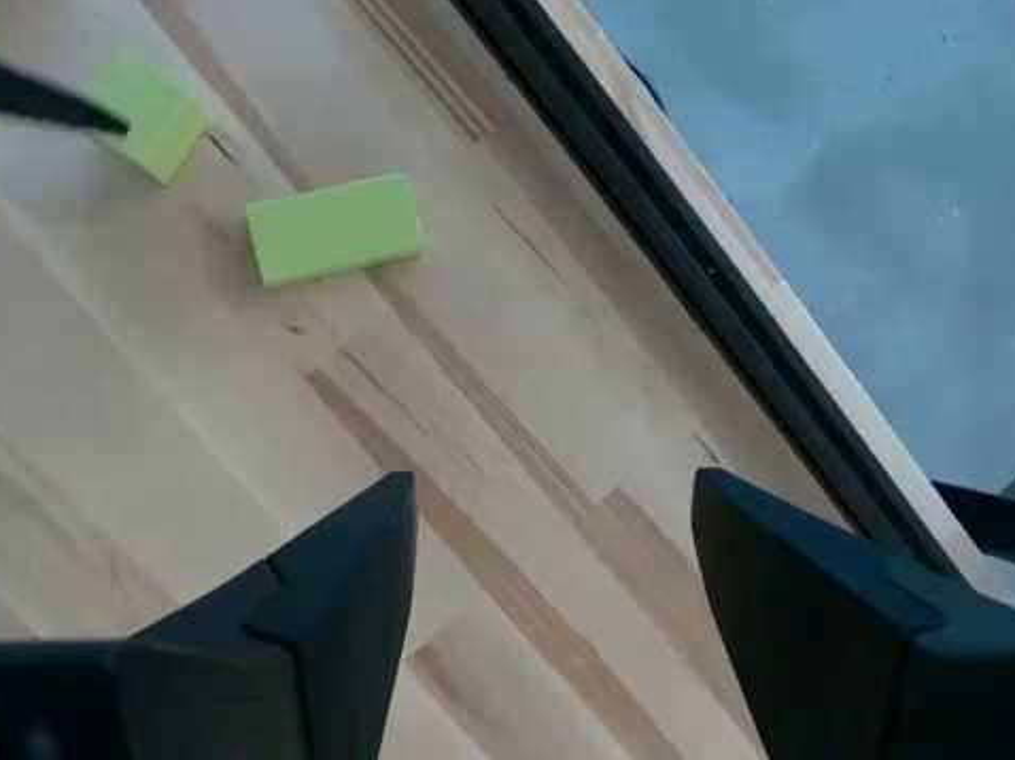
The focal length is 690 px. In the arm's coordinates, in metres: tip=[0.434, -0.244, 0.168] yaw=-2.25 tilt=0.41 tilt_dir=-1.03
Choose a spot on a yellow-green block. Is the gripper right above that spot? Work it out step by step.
Yellow-green block: at (345, 228)
Spot straight below the gripper: (460, 438)
Offset right in the picture ≈ -0.045 m
Offset up in the picture ≈ 0.079 m
Picture right, in the arm's axes = (cos(yaw), sin(yaw)) = (cos(-2.25), sin(-2.25)) = (-0.628, -0.778)
Picture up, in the arm's axes = (-sin(yaw), cos(yaw)) = (0.778, -0.628)
Move = offset right × picture right + offset up × picture up = -0.045 × (-0.628, -0.778) + 0.079 × (0.778, -0.628) = (0.090, -0.015) m
Target = tip + move = (0.434, -0.244) + (0.090, -0.015) = (0.524, -0.259) m
Distance to move = √(0.090² + (-0.015)²) = 0.091 m
Lined up (within 0.02 m)? 0.091 ≥ 0.02, so no
